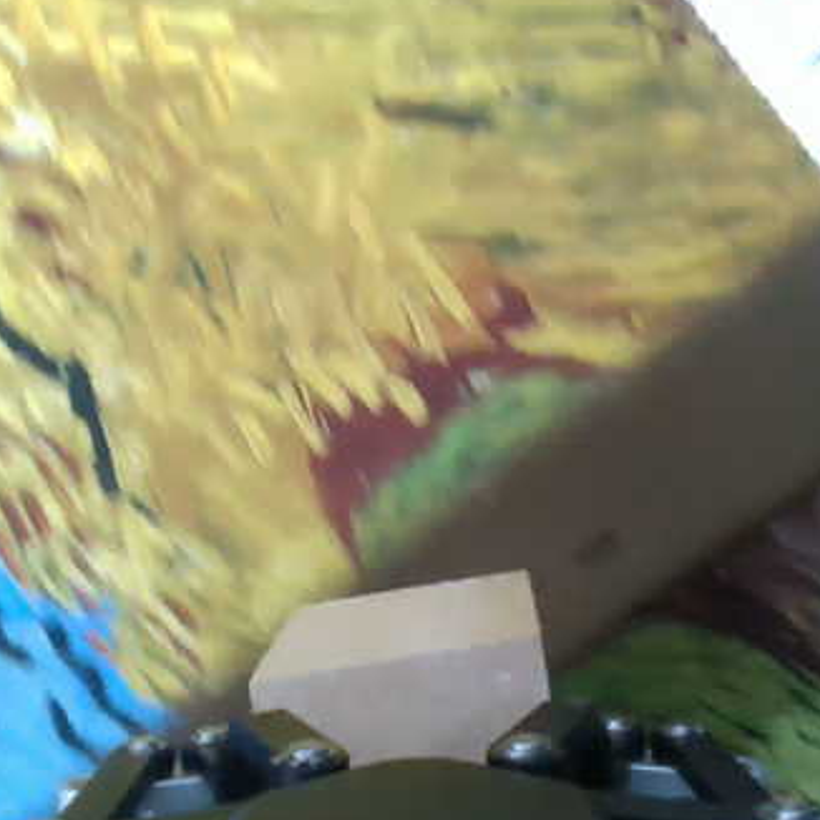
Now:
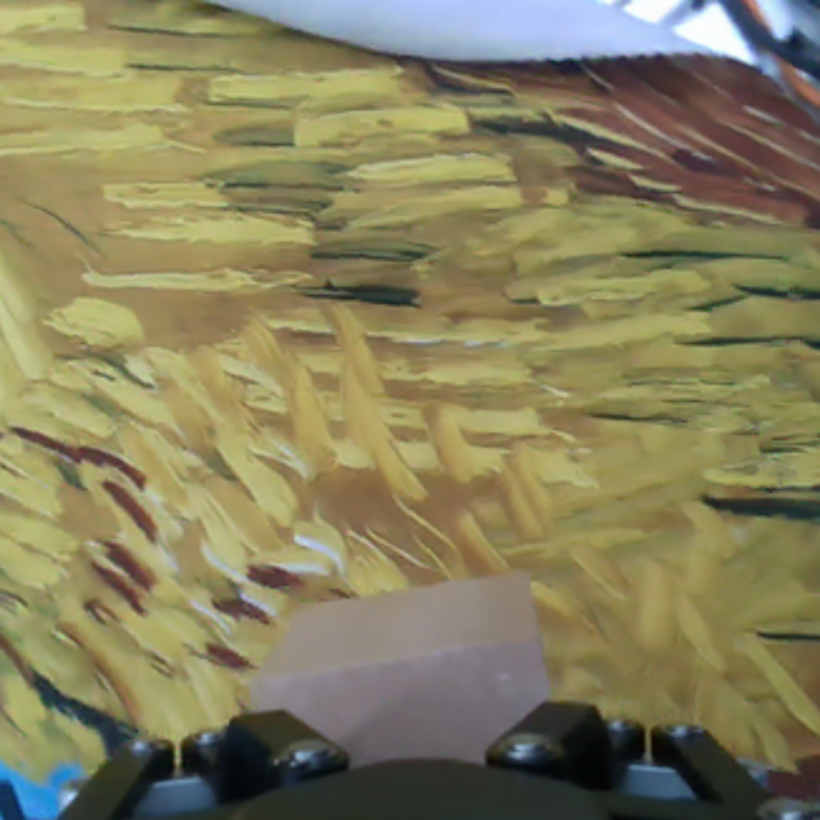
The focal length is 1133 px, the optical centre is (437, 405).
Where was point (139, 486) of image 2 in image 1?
out of view
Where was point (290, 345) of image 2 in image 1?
out of view
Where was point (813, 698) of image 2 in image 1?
[463, 289]
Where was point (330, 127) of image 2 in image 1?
out of view
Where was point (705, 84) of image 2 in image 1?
out of view
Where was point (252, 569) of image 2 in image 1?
out of view
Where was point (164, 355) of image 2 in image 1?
out of view
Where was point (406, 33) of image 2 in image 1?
out of view
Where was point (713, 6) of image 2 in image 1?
out of view
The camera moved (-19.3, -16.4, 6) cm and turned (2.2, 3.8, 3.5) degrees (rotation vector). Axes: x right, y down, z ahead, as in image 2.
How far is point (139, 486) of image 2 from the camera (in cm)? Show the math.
Match in image 1: out of view, so can't triangulate
Estimated depth ~ 48.7 cm
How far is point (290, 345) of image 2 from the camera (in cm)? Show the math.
Match in image 1: out of view, so can't triangulate
Estimated depth ~ 48.7 cm
